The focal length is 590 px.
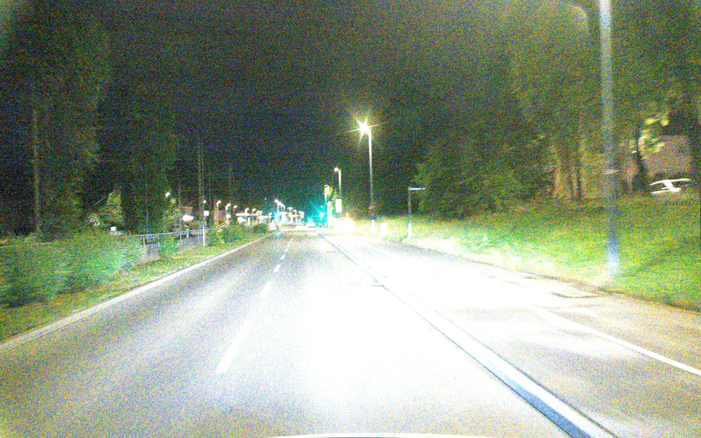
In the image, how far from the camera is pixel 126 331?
356 inches

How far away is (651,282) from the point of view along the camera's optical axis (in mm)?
9445

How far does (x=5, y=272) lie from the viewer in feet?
28.7

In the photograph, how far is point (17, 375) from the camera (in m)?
6.36

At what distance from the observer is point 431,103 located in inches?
3106

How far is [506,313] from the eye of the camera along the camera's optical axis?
901 centimetres

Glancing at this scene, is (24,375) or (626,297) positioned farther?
(626,297)

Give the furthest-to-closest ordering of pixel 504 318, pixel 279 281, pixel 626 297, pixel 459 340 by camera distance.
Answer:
pixel 279 281
pixel 626 297
pixel 504 318
pixel 459 340

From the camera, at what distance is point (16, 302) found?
1053cm

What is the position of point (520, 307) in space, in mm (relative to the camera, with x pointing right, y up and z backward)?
(2629, -1406, -9435)

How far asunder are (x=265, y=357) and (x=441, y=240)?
17.5 metres

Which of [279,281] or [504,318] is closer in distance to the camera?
[504,318]

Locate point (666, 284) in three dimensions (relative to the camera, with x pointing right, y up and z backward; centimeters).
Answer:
(471, -101, -897)

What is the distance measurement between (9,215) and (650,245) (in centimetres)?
8540

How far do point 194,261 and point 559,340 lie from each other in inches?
747

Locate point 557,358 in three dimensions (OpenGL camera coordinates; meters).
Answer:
(2.09, -1.42, -6.11)

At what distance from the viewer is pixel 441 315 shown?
9.00m

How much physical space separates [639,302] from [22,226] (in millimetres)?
69960

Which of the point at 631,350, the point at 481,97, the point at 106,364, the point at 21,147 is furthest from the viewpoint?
the point at 481,97

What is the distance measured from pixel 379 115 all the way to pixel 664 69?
58.0 m

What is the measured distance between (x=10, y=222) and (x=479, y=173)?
6770cm

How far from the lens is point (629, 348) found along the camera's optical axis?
635cm

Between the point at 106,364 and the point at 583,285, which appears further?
the point at 583,285
